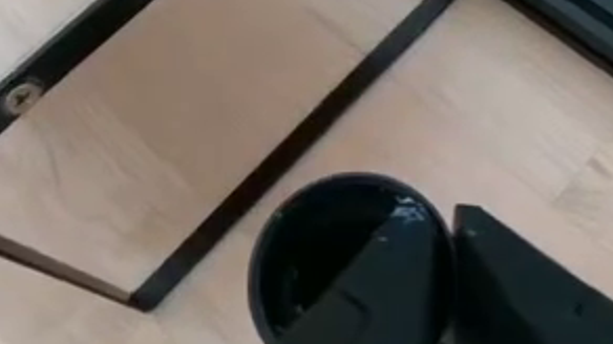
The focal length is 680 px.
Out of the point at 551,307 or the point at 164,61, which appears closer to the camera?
the point at 551,307

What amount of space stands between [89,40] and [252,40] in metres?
0.135

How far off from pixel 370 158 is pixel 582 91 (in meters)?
0.093

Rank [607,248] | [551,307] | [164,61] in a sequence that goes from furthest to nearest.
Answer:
1. [164,61]
2. [607,248]
3. [551,307]

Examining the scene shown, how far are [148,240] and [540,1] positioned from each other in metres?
0.190

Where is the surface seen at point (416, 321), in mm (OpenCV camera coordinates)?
(11, 15, 67)

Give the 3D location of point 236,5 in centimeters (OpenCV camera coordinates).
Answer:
(-3.1, -7.5, 30.1)

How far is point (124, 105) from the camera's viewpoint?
0.295 m

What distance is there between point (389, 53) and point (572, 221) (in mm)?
102

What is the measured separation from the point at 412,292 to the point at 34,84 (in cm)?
12.2

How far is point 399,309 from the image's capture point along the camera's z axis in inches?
2.75

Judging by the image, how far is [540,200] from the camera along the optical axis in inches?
10.28

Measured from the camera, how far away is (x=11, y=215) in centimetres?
28.9

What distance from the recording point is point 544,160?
265 mm

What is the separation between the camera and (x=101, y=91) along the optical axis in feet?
0.978

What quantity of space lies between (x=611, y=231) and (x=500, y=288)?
0.207 meters

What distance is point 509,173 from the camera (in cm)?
26.6

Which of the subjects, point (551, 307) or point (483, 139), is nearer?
point (551, 307)

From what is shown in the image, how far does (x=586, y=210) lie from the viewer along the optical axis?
0.258m

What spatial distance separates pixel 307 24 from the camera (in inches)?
11.59

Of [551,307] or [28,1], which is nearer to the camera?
[551,307]

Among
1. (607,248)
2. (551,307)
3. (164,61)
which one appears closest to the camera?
(551,307)

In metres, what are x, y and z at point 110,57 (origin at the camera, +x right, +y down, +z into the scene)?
(-0.085, -0.051, 0.302)
